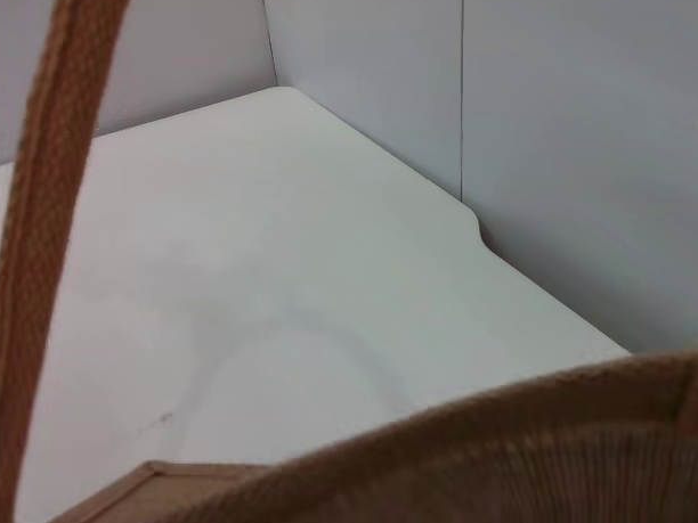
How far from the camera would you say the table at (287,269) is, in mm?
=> 559 mm.
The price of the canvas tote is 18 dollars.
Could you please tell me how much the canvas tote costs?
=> The canvas tote costs 18 dollars.
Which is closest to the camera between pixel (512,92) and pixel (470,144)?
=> Pixel (512,92).
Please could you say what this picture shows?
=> It shows a close view of brown woven fabric and a strap-like strip in front of a mostly bare white surface bordered by pale grey panels.
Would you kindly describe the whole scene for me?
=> A smooth white surface, like a tabletop, sits against pale grey panels with thin dark seams between them. Brown woven fabric curves across the bottom of the view, and a brown strap-like strip runs up the left side. The surface has faint shadows and a small brownish mark, but is otherwise mostly bare.
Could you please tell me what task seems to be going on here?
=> Something made of brown woven fabric, possibly a bag, seems to be being handled over a white surface, though the exact task isn't clear.
